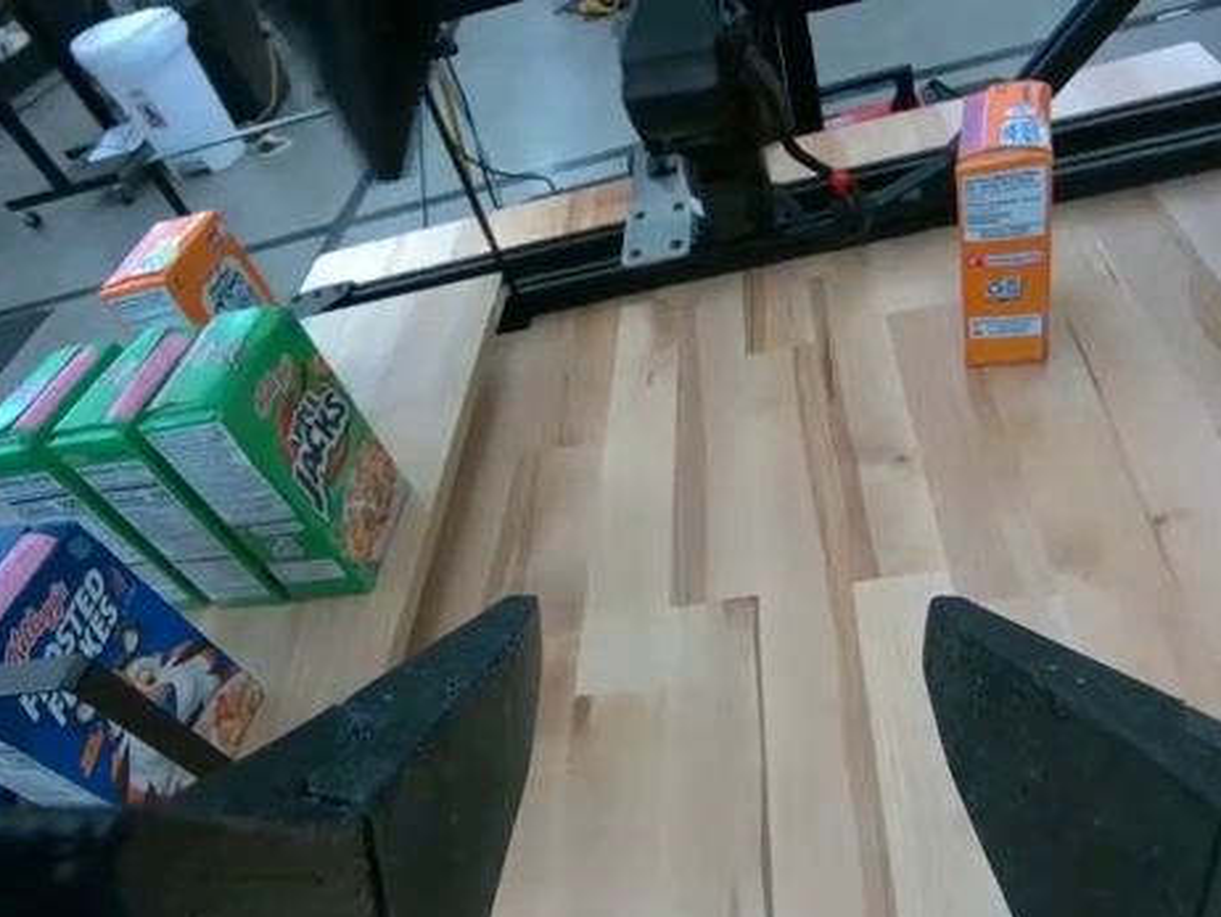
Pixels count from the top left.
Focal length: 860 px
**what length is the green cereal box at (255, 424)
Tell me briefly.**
Around 12.7cm, longest side.

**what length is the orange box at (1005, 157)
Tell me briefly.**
Around 13.9cm, longest side.

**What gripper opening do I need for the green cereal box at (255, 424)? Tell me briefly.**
Around 7.9cm, I'd say.

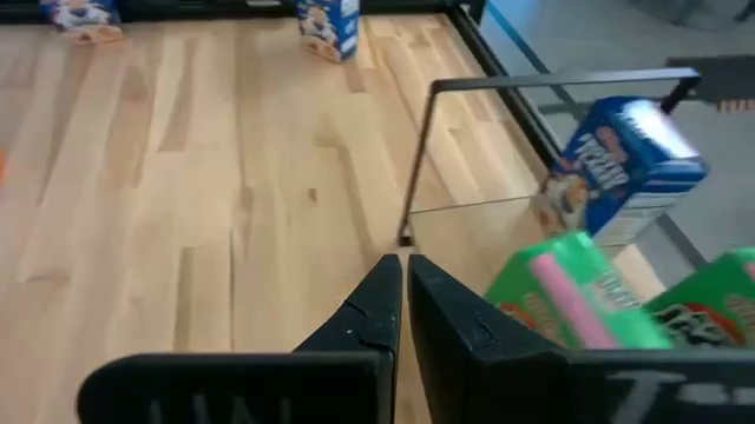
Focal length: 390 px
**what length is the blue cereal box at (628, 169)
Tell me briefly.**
Around 12.3cm, longest side.

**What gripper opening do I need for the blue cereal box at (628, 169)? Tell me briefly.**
Around 8.1cm, I'd say.

